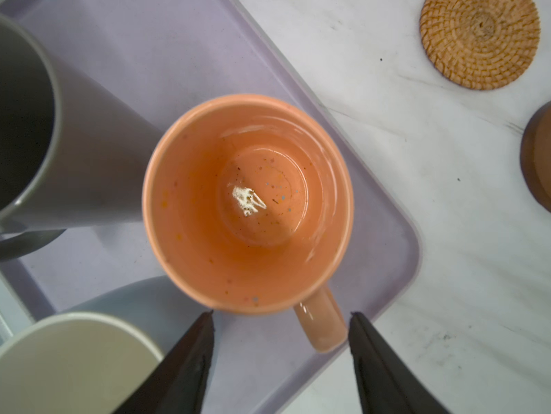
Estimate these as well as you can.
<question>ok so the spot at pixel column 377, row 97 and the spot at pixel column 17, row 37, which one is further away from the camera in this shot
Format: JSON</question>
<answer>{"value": "spot at pixel column 377, row 97"}</answer>
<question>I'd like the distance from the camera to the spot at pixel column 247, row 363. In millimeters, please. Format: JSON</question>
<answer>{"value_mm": 193}</answer>
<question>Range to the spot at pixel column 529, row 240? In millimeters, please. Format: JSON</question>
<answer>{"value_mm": 197}</answer>
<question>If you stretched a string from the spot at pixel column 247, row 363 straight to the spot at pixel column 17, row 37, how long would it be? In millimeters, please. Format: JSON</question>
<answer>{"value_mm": 223}</answer>
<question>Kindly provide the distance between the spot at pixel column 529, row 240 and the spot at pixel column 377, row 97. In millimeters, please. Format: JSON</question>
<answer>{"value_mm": 175}</answer>
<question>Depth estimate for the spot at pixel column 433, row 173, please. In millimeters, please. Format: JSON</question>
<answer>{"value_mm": 199}</answer>
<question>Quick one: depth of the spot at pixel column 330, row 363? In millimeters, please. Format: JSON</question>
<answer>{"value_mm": 190}</answer>
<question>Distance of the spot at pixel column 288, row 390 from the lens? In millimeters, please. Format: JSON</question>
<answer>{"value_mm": 190}</answer>
